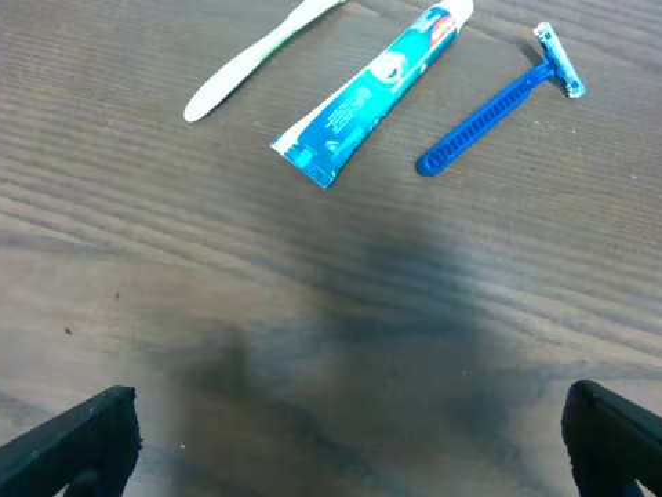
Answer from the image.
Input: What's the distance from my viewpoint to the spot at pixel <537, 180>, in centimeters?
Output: 21.8 cm from the camera.
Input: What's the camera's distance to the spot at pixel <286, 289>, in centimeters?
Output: Maybe 18.6 cm.
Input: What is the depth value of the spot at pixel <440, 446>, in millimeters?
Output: Roughly 163 mm.
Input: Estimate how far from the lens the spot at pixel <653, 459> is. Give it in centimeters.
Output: It's roughly 6.7 cm from the lens.
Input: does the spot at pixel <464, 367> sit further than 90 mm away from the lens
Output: yes
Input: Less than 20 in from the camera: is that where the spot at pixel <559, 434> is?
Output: yes
